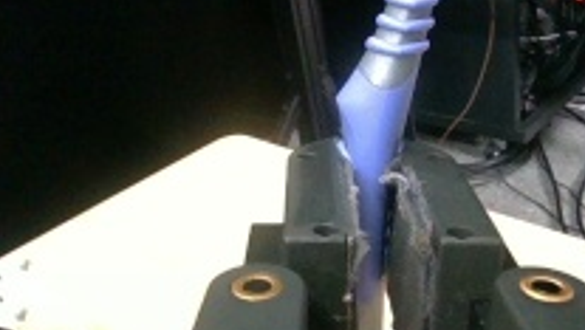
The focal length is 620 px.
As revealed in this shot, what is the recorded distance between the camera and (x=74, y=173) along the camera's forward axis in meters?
1.225

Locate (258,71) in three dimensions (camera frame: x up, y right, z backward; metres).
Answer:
(0.236, -0.085, -1.560)

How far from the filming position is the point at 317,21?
1.476 metres

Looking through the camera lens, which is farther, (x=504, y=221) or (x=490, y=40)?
(x=490, y=40)

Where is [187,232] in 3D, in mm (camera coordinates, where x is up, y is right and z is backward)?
(-61, -93, -551)

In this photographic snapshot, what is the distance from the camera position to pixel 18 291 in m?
0.298

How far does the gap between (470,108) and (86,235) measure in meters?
1.265

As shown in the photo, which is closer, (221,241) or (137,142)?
(221,241)

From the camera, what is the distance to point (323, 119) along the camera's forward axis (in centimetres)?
156.7

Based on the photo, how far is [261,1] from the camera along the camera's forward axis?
1.528m

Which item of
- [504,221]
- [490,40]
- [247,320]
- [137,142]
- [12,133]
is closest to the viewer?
[247,320]

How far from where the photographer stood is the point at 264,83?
5.197 feet

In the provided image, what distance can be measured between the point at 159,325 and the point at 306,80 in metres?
1.120

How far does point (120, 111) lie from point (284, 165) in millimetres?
745

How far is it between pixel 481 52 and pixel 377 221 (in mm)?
1526

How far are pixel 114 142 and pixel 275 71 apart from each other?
50.1cm

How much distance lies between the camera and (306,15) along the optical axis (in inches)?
57.14

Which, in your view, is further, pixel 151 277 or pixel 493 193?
pixel 493 193

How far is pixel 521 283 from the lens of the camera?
0.071 metres

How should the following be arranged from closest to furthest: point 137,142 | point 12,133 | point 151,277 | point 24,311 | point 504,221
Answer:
1. point 24,311
2. point 504,221
3. point 151,277
4. point 12,133
5. point 137,142

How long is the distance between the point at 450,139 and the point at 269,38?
0.636m

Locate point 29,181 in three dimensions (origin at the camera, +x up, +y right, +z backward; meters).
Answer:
(-0.032, -0.492, -1.158)

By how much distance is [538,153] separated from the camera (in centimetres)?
167.7
